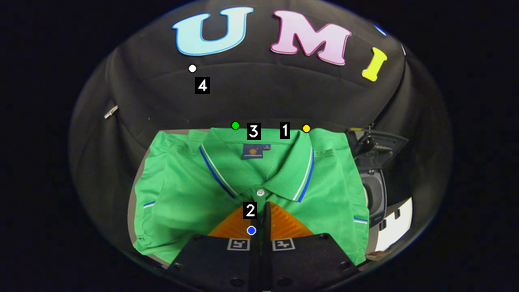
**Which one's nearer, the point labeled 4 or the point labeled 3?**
point labeled 4

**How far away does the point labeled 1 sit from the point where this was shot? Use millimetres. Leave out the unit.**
812

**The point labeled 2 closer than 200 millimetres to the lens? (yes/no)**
Yes.

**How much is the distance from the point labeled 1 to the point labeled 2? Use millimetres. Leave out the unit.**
820

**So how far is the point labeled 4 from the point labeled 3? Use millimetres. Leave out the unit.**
453

